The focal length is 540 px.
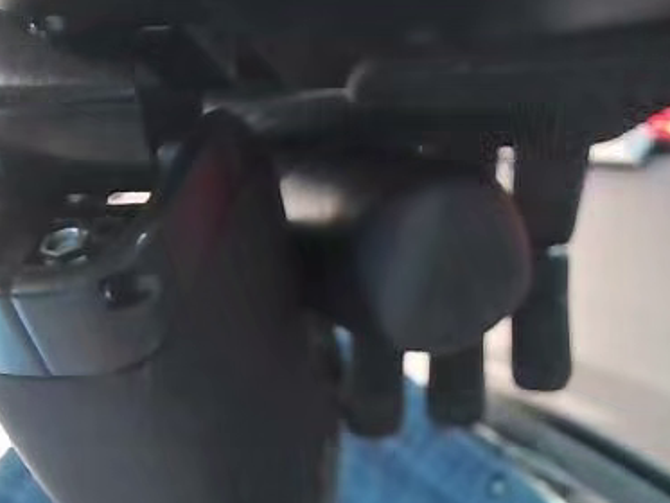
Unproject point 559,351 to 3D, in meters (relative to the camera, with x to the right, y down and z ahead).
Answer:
(0.053, 0.023, 0.121)

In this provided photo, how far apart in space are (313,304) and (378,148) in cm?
2.6

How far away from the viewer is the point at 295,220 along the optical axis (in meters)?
0.09

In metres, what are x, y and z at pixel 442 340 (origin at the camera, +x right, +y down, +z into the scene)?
(0.016, 0.013, 0.078)

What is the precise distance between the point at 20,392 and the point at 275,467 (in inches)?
1.36

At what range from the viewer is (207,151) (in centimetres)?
6.7

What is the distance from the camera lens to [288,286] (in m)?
0.08

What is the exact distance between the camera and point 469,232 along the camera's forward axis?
7.6 centimetres

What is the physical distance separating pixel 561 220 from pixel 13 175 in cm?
9.3

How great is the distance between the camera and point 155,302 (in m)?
0.06

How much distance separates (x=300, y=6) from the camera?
2.24 inches

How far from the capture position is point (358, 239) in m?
0.08

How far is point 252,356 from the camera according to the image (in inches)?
2.89

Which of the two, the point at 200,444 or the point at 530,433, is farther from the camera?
the point at 530,433

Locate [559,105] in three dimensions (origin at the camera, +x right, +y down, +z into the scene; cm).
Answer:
(2.8, -1.8, 6.7)

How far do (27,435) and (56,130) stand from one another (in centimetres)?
3.6

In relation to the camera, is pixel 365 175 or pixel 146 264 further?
pixel 365 175

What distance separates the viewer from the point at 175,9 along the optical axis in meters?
0.06

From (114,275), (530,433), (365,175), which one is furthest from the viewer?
(530,433)

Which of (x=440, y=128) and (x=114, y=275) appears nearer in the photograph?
(x=114, y=275)

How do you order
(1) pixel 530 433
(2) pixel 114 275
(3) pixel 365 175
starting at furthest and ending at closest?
(1) pixel 530 433, (3) pixel 365 175, (2) pixel 114 275

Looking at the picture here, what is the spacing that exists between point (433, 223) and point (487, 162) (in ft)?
0.06
